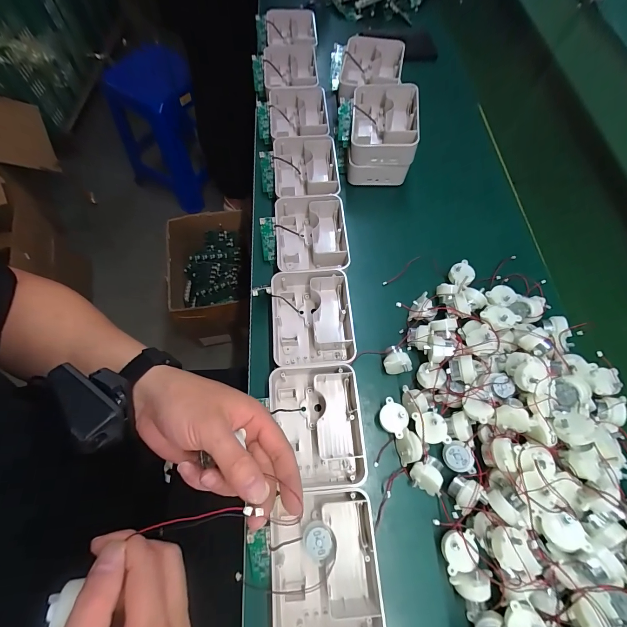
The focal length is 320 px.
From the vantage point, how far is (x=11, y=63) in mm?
1100

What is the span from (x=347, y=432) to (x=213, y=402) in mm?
199

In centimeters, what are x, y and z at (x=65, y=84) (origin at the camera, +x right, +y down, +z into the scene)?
(-101.7, -93.7, 130.5)

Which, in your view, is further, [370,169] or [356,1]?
[356,1]

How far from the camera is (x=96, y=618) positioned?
18.1 cm

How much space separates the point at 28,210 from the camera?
110.9 cm

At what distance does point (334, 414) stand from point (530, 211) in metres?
1.004

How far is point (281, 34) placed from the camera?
663 mm

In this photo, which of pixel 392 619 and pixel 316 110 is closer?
pixel 392 619

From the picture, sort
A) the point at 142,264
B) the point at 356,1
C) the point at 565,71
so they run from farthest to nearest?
the point at 142,264
the point at 565,71
the point at 356,1

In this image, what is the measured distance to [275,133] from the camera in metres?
0.547

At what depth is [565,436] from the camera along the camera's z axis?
314mm

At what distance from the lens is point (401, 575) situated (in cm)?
32.9

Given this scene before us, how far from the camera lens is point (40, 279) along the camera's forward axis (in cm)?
33.1

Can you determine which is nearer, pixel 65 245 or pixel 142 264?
pixel 65 245

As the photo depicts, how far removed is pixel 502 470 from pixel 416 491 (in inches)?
3.60

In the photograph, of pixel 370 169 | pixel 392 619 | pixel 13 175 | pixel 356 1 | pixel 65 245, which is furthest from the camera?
pixel 65 245

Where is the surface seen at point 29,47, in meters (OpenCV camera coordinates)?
(-0.998, -0.935, 1.117)

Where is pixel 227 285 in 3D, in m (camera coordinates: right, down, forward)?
(-0.298, -0.096, 1.099)

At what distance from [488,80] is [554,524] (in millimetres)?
1254

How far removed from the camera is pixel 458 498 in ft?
1.075

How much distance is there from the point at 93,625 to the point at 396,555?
0.274 meters

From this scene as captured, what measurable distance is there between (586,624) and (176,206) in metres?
1.679
